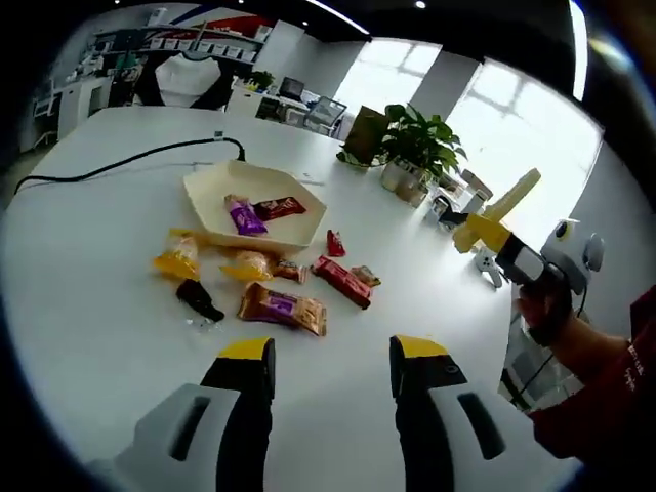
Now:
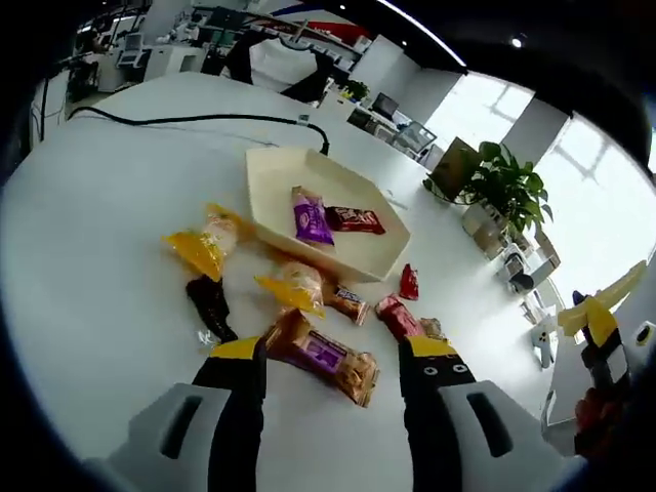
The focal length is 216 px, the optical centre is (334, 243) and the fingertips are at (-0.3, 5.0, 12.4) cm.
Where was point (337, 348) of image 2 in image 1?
[289, 298]
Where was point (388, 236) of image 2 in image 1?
[309, 212]
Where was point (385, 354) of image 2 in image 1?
[328, 299]
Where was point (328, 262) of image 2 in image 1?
[267, 245]
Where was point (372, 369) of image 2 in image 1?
[320, 308]
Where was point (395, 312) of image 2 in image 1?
[327, 267]
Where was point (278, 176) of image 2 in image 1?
[212, 191]
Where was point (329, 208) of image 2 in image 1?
[256, 205]
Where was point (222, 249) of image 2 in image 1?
[193, 258]
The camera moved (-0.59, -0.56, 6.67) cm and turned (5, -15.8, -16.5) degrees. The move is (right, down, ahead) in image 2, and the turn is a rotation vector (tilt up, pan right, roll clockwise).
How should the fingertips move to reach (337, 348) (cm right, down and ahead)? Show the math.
In image 1: (289, 298)
Lens distortion: too large to triangulate
Depth by eye ≈ 12.5 cm
Right of the camera ≈ 0.2 cm
Down from the camera ≈ 6.7 cm
Offset = (right, down, depth) − fingertips = (0.2, 6.7, 12.5) − (-0.3, 5.0, 12.4) = (0.5, 1.7, 0.1) cm
Between the fingers? maybe
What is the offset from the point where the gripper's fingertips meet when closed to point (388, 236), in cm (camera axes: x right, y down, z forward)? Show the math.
In image 1: (309, 212)
Lens distortion: too large to triangulate
Depth by eye ≈ 27.1 cm
Right of the camera ≈ 7.0 cm
Down from the camera ≈ -0.9 cm
Offset = (right, down, depth) − fingertips = (7.0, -0.9, 27.1) − (-0.3, 5.0, 12.4) = (7.3, -5.9, 14.7) cm
Between the fingers? no
